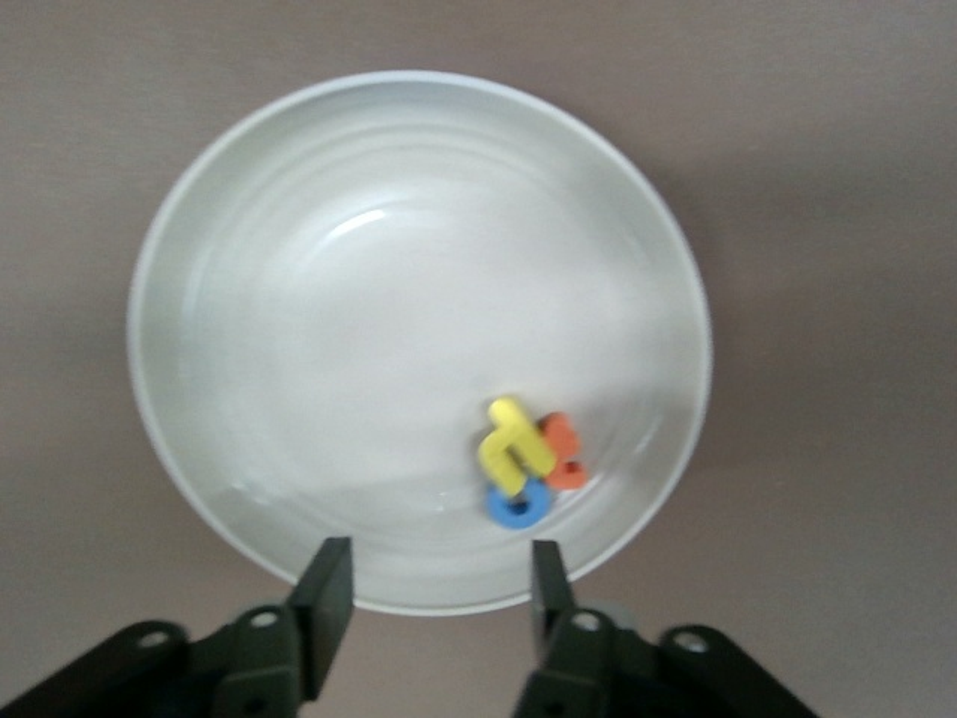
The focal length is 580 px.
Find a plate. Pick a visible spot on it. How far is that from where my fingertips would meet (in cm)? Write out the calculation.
Where the fingertips would meet: pixel (444, 572), depth ≈ 16.4 cm
Plate: pixel (399, 250), depth ≈ 20.5 cm
Forward = object depth - fingertip depth = 20.5 - 16.4 = 4.1 cm
Right of the fingertips ≈ -1.8 cm
Down from the fingertips ≈ -9.9 cm
Straight-line distance = √(forward² + right² + down²) = √(4.1² + (-1.8)² + (-9.9)²) = 10.9 cm
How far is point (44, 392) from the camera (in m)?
0.233
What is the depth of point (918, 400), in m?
0.221
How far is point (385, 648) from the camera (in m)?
0.272
